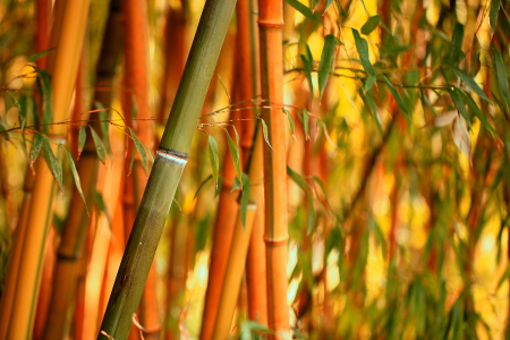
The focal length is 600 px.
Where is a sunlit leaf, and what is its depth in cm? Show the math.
Pixel: (75, 175)
Endpoints: (65, 146), (87, 212)
Size in pixels = sqrt((87 - 65)^2 + (212 - 146)^2) = 70 px
Real size: about 8.9 cm
Distance = focal length * real size / size in pixels = 600 * 8.9 / 70 = 76.3 cm
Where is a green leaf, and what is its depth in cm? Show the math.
Pixel: (307, 193)
Endpoints: (289, 167), (313, 224)
Size in pixels = sqrt((313 - 289)^2 + (224 - 167)^2) = 62 px
Real size: about 10.3 cm
Distance = focal length * real size / size in pixels = 600 * 10.3 / 62 = 99.7 cm
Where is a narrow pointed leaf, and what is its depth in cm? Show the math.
Pixel: (325, 61)
Endpoints: (320, 96), (331, 34)
Size in pixels = sqrt((331 - 320)^2 + (96 - 34)^2) = 63 px
Real size: about 8.9 cm
Distance = focal length * real size / size in pixels = 600 * 8.9 / 63 = 84.8 cm
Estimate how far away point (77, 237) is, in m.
1.05
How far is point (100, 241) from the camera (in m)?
1.27
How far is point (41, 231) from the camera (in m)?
0.84
